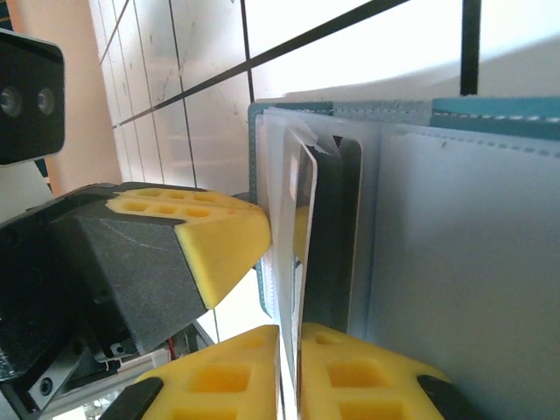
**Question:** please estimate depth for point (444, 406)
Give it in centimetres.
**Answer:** Around 5.4 centimetres.

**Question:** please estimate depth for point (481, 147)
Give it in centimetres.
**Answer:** Around 7.1 centimetres.

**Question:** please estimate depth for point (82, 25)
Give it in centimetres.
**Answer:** Around 57.8 centimetres.

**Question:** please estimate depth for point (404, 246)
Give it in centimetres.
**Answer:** Around 9.2 centimetres.

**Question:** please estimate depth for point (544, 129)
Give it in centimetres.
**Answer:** Around 6.1 centimetres.

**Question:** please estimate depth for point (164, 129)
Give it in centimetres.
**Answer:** Around 29.1 centimetres.

